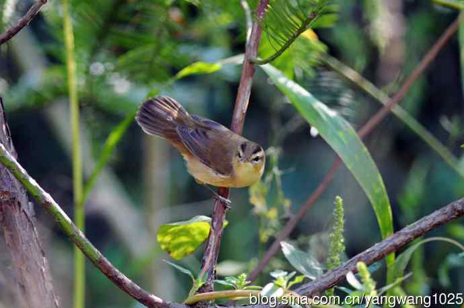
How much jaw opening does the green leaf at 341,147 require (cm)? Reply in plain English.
Side to side, the width of the green leaf at 341,147 is about 1.9 cm.
